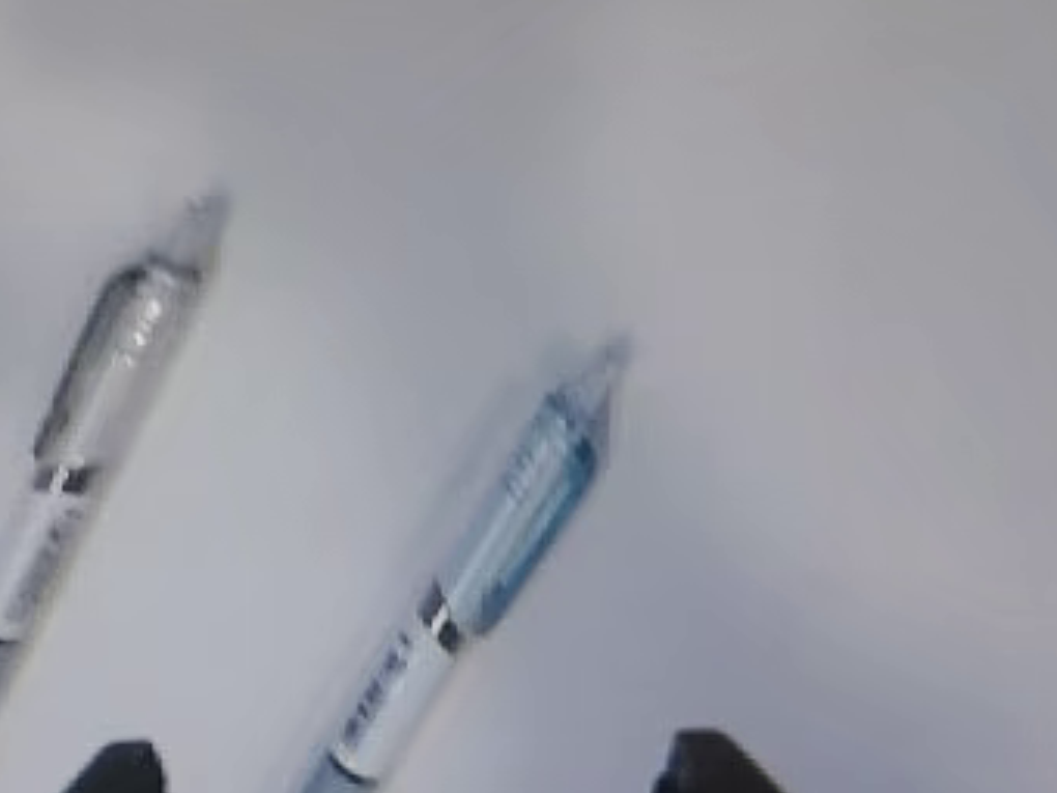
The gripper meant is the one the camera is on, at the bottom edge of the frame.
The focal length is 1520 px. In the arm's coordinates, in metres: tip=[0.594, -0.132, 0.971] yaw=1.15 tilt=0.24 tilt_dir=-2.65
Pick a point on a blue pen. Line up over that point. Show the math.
Blue pen: at (443, 629)
Spot straight below the gripper: (557, 345)
Offset right in the image ≈ -0.018 m
Offset up in the image ≈ -0.052 m
Image right, in the arm's axes = (cos(yaw), sin(yaw)) = (cos(1.15), sin(1.15)) = (0.408, 0.913)
Image up, in the arm's axes = (-sin(yaw), cos(yaw)) = (-0.913, 0.408)
Move = offset right * image right + offset up * image up = -0.018 * (0.408, 0.913) + (-0.052) * (-0.913, 0.408) = (0.040, -0.038) m
New position = tip + move = (0.594, -0.132) + (0.040, -0.038) = (0.634, -0.170) m
Length of the move = sqrt(0.040^2 + (-0.038)^2) = 0.055 m
Lined up before the move (within 0.02 m)? 0.055 >= 0.02, so no
